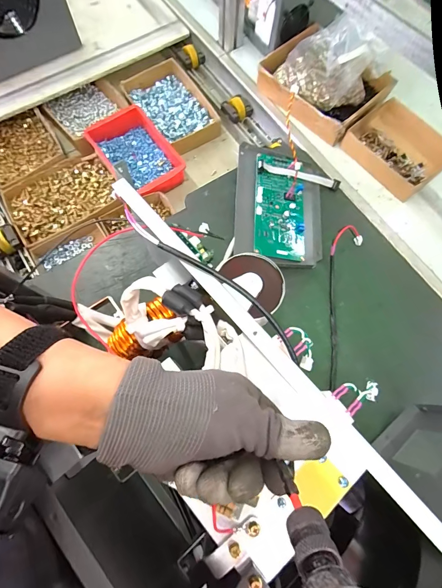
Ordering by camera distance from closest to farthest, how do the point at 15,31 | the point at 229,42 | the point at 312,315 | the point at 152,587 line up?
the point at 152,587 → the point at 312,315 → the point at 15,31 → the point at 229,42

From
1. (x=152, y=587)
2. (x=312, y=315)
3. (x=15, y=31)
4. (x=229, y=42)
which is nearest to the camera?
(x=152, y=587)

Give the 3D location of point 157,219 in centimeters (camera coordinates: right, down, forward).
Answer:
(-6.4, -7.5, 31.9)

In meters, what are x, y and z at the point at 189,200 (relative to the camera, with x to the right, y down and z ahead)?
(-0.060, -0.177, 0.596)

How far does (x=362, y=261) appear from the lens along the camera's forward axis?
55.8 centimetres

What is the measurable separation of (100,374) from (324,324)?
409 millimetres

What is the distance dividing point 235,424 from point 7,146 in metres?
0.801

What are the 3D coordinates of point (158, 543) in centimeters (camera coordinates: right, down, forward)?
(-7.1, 28.3, 36.0)

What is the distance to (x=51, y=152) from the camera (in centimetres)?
67.3

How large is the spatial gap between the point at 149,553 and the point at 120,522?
0.150ft

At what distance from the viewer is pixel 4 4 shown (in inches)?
22.02

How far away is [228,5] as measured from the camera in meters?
0.649

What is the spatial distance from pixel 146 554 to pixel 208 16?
3.781 ft

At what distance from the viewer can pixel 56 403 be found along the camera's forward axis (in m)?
0.180

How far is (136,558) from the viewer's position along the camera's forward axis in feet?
1.135

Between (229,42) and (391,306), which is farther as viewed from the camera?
(229,42)

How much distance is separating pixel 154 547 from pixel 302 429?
0.953ft

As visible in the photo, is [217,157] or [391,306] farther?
[217,157]

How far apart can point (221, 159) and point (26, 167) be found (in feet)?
1.377

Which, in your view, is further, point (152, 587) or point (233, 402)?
point (152, 587)

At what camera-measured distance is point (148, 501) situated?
0.384 m

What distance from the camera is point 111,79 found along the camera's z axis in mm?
707

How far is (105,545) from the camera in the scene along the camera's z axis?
1.134 feet
